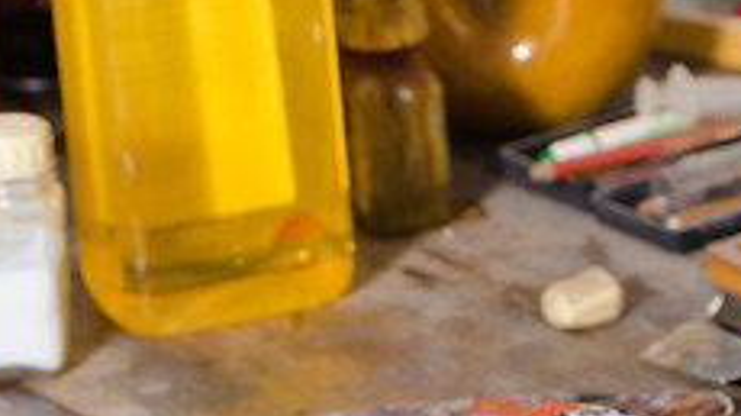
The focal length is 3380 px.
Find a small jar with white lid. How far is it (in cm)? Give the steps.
Position in the image: (11, 249)
Endpoints: (8, 114), (14, 378)
Size in pixels = √((14 - 8)² + (378 - 114)²) = 264 px
Physical size ≈ 9.9 cm
Distance = focal length · physical size / size in pixels = 3380 · 9.9 / 264 = 126.8 cm
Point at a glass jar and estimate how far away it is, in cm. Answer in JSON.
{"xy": [391, 101], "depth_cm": 140.5}
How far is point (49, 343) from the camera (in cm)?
130.4
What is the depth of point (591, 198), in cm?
144.1
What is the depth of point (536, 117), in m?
1.523
